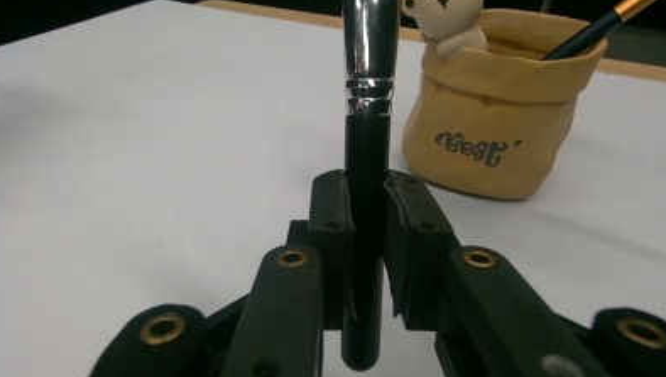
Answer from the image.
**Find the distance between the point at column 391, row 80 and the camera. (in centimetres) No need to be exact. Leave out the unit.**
8

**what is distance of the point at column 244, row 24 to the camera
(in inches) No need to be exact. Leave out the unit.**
18

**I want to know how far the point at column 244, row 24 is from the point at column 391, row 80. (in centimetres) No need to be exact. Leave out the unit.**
44

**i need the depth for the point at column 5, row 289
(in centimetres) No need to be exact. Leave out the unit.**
17

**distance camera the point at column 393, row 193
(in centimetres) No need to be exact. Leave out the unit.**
8

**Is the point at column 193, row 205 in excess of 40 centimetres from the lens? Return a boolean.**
False

